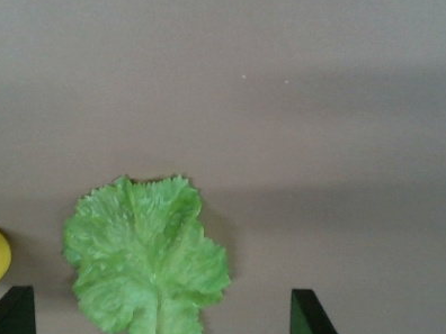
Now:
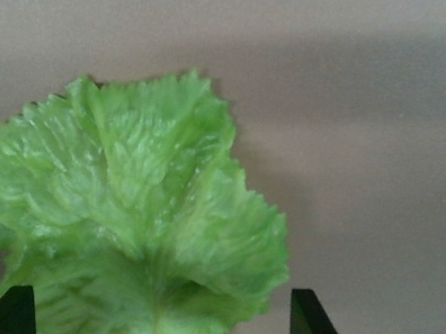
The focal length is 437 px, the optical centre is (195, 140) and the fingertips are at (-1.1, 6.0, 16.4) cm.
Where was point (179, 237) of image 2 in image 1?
[172, 260]
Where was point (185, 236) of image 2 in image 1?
[174, 259]
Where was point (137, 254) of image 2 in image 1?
[149, 268]
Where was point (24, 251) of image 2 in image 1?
[88, 266]
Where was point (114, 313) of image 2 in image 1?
[137, 300]
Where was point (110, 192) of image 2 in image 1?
[136, 236]
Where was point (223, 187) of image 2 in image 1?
[193, 234]
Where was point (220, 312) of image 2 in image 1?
[194, 301]
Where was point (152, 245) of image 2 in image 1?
[157, 264]
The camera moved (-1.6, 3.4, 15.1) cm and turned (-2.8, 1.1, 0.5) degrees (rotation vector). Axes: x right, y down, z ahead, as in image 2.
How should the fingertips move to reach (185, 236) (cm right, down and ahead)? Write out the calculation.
Match in image 1: (174, 259)
Lens distortion: small
With the camera's turn undone = (174, 259) rotated by (2.8, -1.1, -0.5) degrees = (167, 237)
Parallax in x = 167 - 185 = -18 px
Pixels from centre = 167 - 195 = -28 px
Depth = (focal length * move right - pixels from centre * move ahead) / parallax = (437 * (-1.6) - (-28) * 15.1) / (-18) = (-699.2 - (-422.8)) / (-18) = -276.4 / (-18) = 15.4 cm
Right of the camera = (x - centre x) * depth / focal length = (185 - 195) * 15.4 / 437 = -0.4 cm
Down from the camera = (y - centre y) * depth / focal length = (236 - 140) * 15.4 / 437 = 3.4 cm
From the fingertips = (right, down, depth) - fingertips = (-0.4, 3.4, 15.4) - (-1.1, 6.0, 16.4) = (0.7, -2.6, -1.0) cm
Would closing now pinch that exact spot? no
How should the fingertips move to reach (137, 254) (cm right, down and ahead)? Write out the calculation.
Match in image 1: (149, 268)
Lens distortion: small
With the camera's turn undone = (149, 268) rotated by (2.8, -1.1, -0.5) degrees = (142, 246)
Parallax in y = 246 - 254 = -8 px, too small to triangulate
Estimated depth ~ 16.3 cm
Right of the camera = (x - centre x) * depth / focal length = (137 - 195) * 16.3 / 437 = -2.2 cm
Down from the camera = (y - centre y) * depth / focal length = (254 - 140) * 16.3 / 437 = 4.3 cm
From the fingertips = (right, down, depth) - fingertips = (-2.2, 4.3, 16.3) - (-1.1, 6.0, 16.4) = (-1.1, -1.7, -0.1) cm
Would closing now pinch that exact spot? maybe
